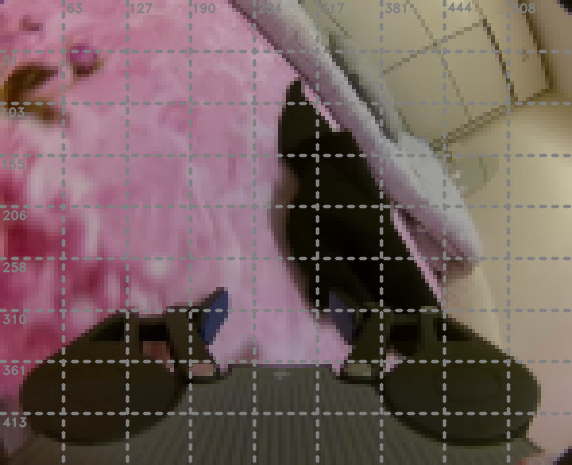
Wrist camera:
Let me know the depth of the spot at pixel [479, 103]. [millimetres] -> The range from the camera to the spot at pixel [479, 103] is 1754 mm.
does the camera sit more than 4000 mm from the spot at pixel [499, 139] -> No
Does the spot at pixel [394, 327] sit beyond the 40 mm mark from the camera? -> Yes
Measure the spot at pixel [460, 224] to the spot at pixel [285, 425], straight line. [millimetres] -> The actual distance between the spot at pixel [460, 224] and the spot at pixel [285, 425] is close to 1241 mm.
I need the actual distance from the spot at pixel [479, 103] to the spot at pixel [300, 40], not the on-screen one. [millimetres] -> The distance from the spot at pixel [479, 103] to the spot at pixel [300, 40] is 2212 mm.
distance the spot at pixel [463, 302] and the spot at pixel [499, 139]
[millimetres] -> distance from the spot at pixel [463, 302] to the spot at pixel [499, 139] is roughly 1617 mm
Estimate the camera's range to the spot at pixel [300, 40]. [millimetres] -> The spot at pixel [300, 40] appears at a camera distance of 614 mm.
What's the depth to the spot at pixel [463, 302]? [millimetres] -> The depth of the spot at pixel [463, 302] is 1094 mm.
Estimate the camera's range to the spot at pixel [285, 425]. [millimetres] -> From the viewpoint of this photo, the spot at pixel [285, 425] is 43 mm away.
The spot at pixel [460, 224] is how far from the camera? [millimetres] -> Seen from the camera, the spot at pixel [460, 224] lies at a depth of 992 mm.
